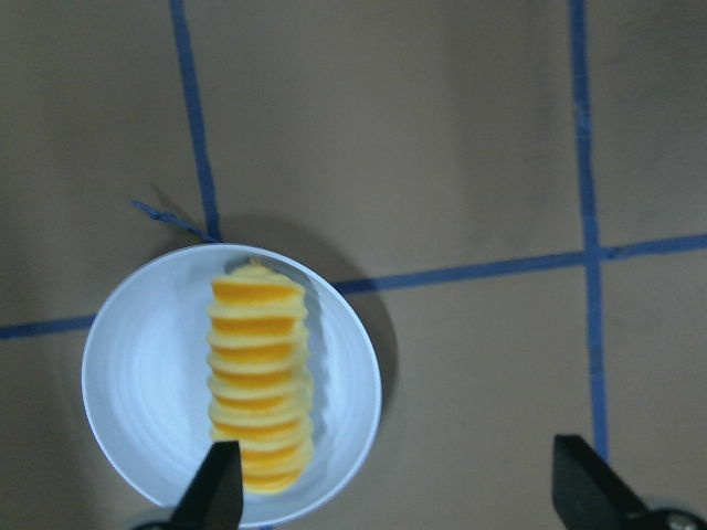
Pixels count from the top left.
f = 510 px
What's the z-distance of the spot at pixel (x=681, y=513) from the camera? Roughly is fine. 103 mm
Depth of the spot at pixel (x=349, y=513) from the viewer? Roughly is fine. 383 mm
Distance of the spot at pixel (x=219, y=74) from the lens? Roughly is fine. 329 mm
What depth would a depth sensor at the camera report for the spot at pixel (x=373, y=103)? Roughly is fine. 327 mm
In this picture, how far from the camera is the spot at pixel (x=210, y=82)? Roughly is fine. 330 mm
Please give distance of the spot at pixel (x=681, y=513) from the spot at pixel (x=210, y=82). Roughly is fine. 324 mm
At what distance from the camera does the spot at pixel (x=422, y=338) appear? Roughly is fine. 354 mm
